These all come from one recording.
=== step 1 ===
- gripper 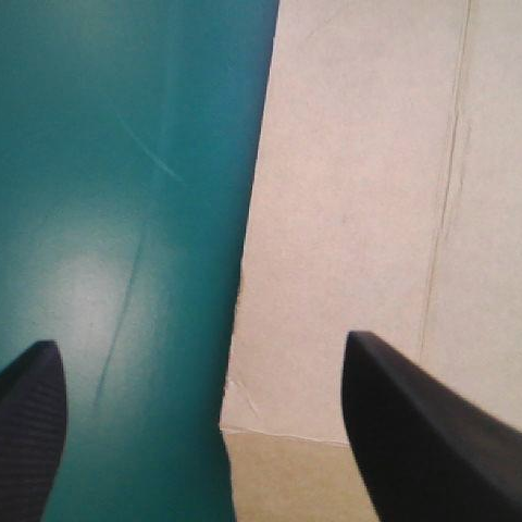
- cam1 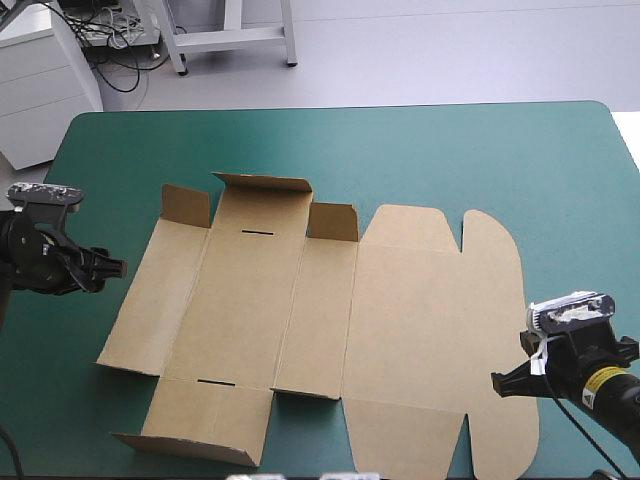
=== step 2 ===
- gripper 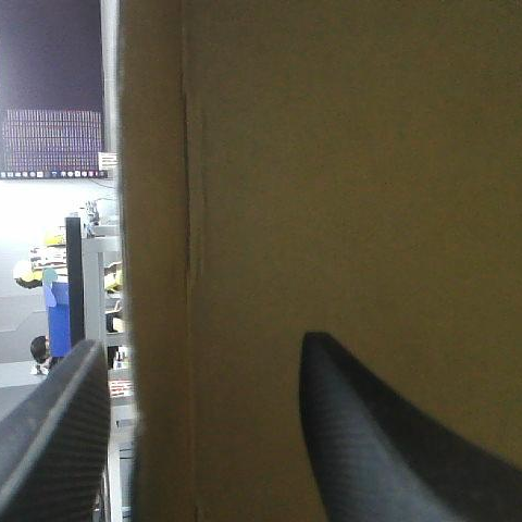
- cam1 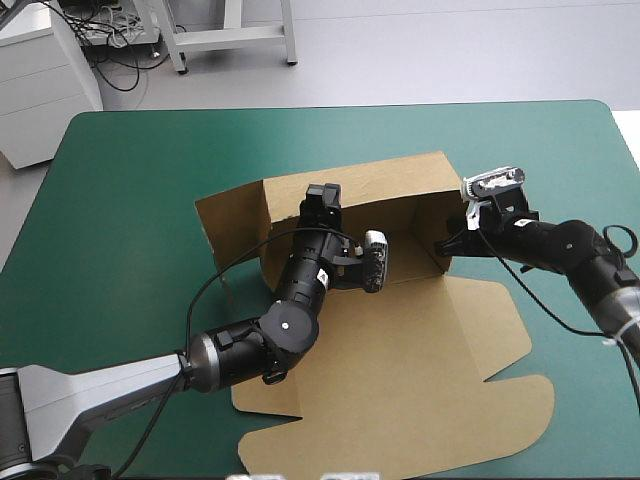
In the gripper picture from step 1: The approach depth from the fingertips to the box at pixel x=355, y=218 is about one hundred seventy-two millimetres.
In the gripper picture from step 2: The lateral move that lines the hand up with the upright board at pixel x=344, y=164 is forty-one millimetres right.
